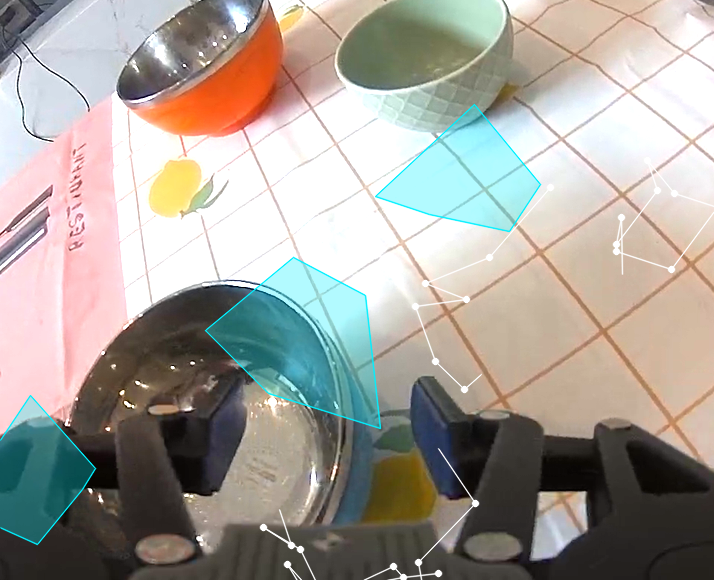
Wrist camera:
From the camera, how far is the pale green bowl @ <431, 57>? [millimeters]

303 mm

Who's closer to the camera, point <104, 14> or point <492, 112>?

point <492, 112>

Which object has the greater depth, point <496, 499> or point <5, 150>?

point <5, 150>

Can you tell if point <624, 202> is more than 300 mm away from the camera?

no

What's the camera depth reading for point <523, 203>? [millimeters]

250 mm

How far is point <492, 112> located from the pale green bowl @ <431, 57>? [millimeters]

52 mm

